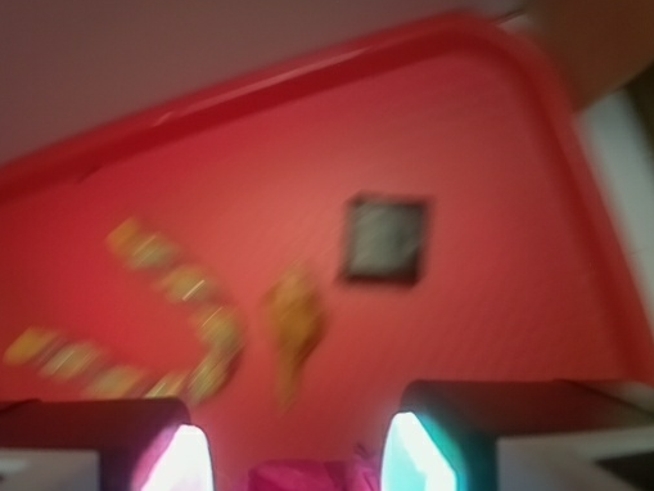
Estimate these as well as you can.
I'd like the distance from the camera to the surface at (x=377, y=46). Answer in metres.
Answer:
0.252 m.
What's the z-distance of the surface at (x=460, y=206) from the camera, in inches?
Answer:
I'd say 10.0 in.
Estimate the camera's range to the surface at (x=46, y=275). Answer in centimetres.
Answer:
Around 24.6 cm.
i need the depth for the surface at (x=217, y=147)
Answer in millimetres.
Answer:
That's 255 mm.
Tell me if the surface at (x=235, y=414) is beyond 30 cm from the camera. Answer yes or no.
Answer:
no
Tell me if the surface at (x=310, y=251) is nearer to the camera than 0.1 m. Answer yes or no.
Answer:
no
